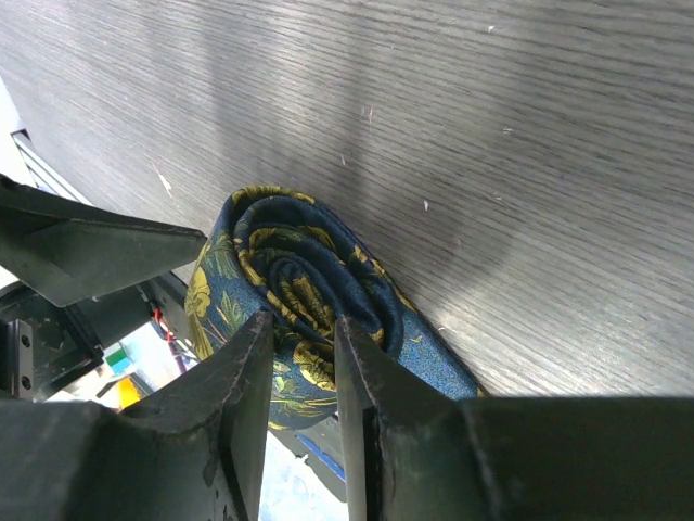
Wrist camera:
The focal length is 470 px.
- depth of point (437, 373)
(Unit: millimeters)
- 173 millimeters
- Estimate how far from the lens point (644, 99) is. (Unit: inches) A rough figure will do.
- 4 inches
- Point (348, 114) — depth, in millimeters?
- 150 millimeters
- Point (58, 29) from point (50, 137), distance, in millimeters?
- 182 millimeters
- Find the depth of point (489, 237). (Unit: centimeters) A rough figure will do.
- 14 centimeters
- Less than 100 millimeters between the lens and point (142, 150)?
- no
